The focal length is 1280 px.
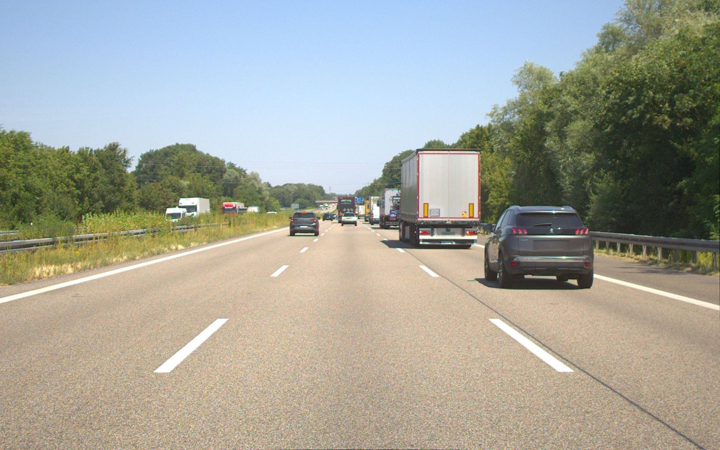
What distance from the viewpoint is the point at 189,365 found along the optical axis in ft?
41.2

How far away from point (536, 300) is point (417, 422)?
12.7 meters

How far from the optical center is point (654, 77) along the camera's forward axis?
49203 millimetres

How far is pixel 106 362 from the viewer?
41.7 feet

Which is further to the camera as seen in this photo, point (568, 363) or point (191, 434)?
point (568, 363)

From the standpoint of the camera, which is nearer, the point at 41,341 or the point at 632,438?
the point at 632,438

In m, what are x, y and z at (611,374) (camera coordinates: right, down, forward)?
(2.36, 1.42, 11.91)

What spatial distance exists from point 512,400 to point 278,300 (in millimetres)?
11267

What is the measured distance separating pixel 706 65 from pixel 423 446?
3756cm

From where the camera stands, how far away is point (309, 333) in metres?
15.7

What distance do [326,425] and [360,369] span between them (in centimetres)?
326

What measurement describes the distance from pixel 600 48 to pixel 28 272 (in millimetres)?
57214

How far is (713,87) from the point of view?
143ft

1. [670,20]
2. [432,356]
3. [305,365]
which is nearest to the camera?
[305,365]

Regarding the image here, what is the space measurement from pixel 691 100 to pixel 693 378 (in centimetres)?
3416

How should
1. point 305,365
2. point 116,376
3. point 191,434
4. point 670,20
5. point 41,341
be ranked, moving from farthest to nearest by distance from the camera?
point 670,20 → point 41,341 → point 305,365 → point 116,376 → point 191,434

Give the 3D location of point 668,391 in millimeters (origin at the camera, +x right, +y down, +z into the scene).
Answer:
(2616, 1430, 10814)

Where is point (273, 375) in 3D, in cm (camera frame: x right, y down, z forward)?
(-77, 141, 1178)

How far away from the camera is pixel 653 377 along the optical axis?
11.6 m

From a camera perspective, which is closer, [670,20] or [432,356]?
[432,356]

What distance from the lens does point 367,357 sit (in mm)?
13207

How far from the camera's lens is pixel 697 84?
49125mm

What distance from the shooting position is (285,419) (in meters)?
9.35
